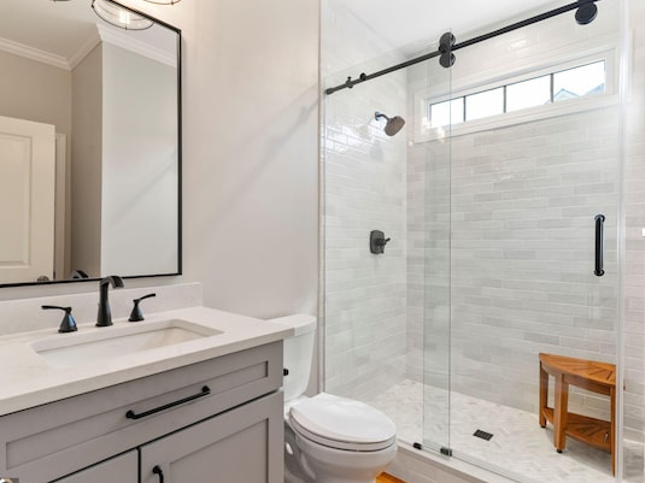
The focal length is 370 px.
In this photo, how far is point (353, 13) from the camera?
7.88 feet

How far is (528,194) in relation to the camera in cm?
236

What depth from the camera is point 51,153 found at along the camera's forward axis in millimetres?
1191

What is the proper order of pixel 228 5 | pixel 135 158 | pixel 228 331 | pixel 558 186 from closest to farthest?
pixel 228 331
pixel 135 158
pixel 228 5
pixel 558 186

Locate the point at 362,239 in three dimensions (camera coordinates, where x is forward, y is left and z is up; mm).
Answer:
(2475, -271, 16)

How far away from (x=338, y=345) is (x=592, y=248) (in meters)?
1.59

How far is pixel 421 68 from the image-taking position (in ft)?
7.55

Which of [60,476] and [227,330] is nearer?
[60,476]

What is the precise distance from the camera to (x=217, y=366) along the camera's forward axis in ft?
3.15

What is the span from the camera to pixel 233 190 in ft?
5.53

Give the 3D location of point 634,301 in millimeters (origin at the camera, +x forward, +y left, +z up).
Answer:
(1953, -1692, -327)

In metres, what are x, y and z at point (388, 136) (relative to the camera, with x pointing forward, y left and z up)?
(2.65, -0.48, 0.76)

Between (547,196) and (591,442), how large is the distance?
1.38 metres

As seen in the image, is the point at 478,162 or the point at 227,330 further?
the point at 478,162

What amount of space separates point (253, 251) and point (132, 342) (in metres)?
0.71

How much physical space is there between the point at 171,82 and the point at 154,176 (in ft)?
1.27

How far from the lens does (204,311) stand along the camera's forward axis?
144 cm

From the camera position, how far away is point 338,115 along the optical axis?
2293mm

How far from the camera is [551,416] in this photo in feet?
6.74

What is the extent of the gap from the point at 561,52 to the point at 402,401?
2.46 m

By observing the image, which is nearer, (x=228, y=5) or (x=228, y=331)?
(x=228, y=331)

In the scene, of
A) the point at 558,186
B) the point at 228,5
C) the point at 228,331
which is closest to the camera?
the point at 228,331

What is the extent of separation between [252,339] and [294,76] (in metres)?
1.56
